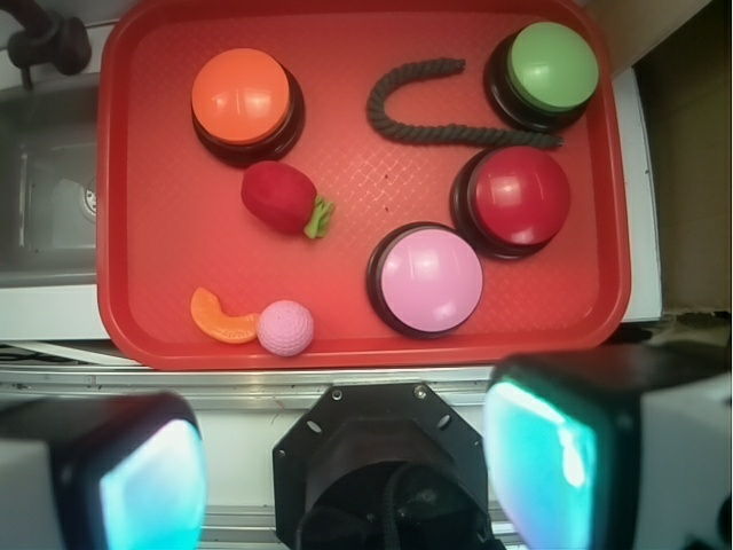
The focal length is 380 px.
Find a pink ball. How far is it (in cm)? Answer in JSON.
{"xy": [285, 328], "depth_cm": 26.8}
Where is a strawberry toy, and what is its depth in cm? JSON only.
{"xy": [278, 196], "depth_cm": 25.0}
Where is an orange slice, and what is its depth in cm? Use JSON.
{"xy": [218, 319], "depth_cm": 28.4}
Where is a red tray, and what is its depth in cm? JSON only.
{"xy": [149, 332], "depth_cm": 29.0}
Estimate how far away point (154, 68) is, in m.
0.296
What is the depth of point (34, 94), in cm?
30.0
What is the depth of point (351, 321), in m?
0.288
